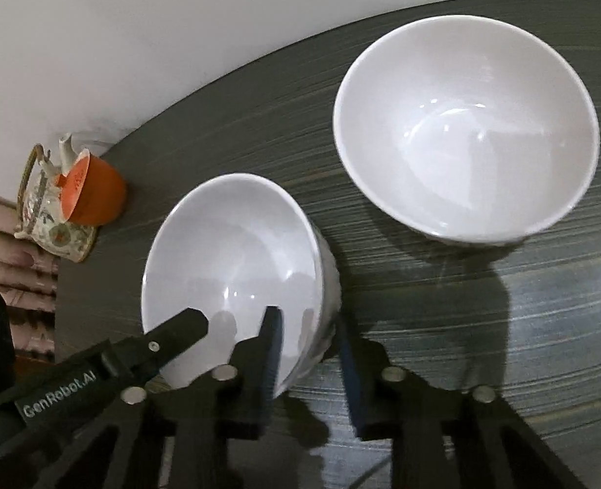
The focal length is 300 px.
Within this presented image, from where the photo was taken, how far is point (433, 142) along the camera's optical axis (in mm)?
158

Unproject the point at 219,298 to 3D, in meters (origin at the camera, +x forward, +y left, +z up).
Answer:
(0.198, 0.054, -0.037)

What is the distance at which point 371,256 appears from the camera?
174 millimetres

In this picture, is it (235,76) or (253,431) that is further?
(235,76)

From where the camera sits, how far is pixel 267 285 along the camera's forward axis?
0.187m

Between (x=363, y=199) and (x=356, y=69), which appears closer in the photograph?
(x=356, y=69)

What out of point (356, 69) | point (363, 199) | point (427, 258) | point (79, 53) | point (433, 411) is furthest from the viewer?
point (79, 53)

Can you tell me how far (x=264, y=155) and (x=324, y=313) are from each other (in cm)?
15.1

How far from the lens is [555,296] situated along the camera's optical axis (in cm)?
11.7

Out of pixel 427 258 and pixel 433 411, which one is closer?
pixel 433 411

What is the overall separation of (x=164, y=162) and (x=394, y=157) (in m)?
0.252

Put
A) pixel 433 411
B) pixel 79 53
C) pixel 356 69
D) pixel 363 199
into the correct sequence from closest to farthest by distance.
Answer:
pixel 433 411
pixel 356 69
pixel 363 199
pixel 79 53

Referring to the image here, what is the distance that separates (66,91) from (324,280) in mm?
411

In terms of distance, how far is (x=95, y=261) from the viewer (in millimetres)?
348

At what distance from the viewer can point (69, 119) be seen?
32.7 centimetres

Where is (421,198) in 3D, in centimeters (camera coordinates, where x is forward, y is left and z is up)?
(15.5, -6.5, 2.5)

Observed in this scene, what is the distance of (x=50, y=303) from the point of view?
0.693 metres

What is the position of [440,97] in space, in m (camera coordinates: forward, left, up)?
(0.150, -0.082, 0.085)

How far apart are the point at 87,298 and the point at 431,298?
41.3 centimetres

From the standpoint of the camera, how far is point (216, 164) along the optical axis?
0.258 meters

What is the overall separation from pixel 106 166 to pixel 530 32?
0.447 meters

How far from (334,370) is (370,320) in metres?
0.037

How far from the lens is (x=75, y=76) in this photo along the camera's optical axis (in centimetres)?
25.5
